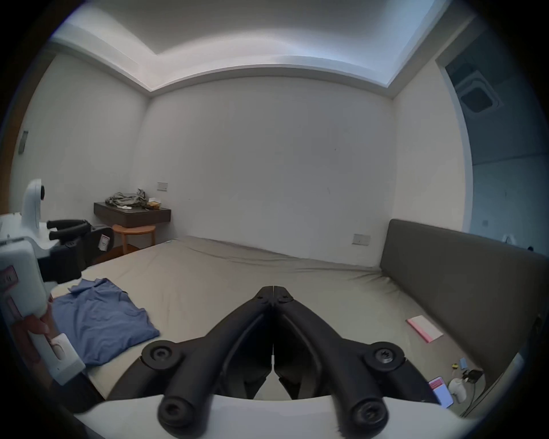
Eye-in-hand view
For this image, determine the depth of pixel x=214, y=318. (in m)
0.56 meters
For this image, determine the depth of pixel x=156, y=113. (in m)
1.52 meters
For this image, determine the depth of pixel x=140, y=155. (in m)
1.61 meters
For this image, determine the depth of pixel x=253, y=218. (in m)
1.49 meters
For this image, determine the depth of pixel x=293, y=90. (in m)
1.32 meters
